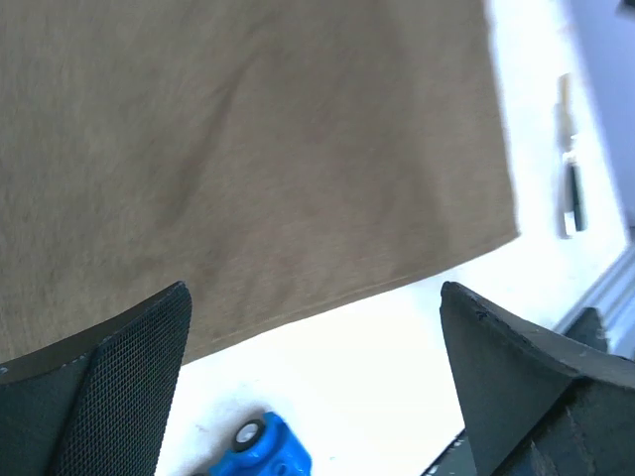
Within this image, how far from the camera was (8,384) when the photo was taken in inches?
2.55

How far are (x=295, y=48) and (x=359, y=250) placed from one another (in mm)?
171

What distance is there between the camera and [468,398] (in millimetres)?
122

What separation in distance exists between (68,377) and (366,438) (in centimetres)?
33.2

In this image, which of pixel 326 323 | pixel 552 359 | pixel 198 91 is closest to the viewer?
pixel 552 359

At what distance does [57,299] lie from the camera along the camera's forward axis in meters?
0.246

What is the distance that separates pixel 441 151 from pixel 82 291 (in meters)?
0.331

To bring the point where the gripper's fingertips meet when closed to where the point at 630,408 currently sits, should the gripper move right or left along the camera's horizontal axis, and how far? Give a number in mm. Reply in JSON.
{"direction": "right", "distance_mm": 44}

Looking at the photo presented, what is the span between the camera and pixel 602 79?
60.0 cm

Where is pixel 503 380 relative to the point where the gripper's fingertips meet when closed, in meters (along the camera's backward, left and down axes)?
(0.050, -0.044, 0.014)

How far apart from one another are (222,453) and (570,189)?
50.0 cm

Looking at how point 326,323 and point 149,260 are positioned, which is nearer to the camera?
point 149,260

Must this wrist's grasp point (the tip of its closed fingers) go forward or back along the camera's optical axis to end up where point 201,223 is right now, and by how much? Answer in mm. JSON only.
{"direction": "forward", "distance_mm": 144}

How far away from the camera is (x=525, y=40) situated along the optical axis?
0.503m

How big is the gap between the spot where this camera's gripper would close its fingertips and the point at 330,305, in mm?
201

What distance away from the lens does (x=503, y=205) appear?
0.470 meters

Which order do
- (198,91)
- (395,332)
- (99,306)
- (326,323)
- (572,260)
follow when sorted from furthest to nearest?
(572,260), (395,332), (326,323), (198,91), (99,306)

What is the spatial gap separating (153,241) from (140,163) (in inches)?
2.00

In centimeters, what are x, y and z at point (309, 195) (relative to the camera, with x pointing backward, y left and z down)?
(-33.9, 0.7, -3.3)

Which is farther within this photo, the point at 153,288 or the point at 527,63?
the point at 527,63

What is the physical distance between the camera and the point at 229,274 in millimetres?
303

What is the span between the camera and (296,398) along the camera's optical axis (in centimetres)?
32.8

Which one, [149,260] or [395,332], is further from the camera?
[395,332]

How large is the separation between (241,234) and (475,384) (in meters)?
0.220

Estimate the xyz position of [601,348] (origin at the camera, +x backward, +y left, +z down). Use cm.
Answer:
(-55.1, -36.8, 14.3)

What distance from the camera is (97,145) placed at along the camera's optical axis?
260mm

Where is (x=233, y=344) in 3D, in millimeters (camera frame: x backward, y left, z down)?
(-302, 59, 75)
